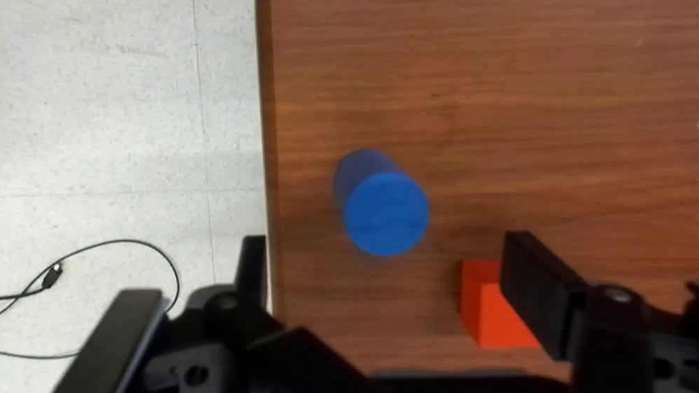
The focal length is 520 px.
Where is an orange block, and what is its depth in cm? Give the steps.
Position in the image: (491, 320)
Edge pixels: (466, 261), (508, 347)
Size in pixels = √((508 − 466)² + (347 − 261)²) = 96 px
Real size ≈ 4.1 cm
Depth = focal length × real size ÷ size in pixels = 520 × 4.1 ÷ 96 = 22.2 cm
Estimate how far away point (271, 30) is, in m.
0.22
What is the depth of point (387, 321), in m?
0.25
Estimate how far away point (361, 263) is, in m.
0.25
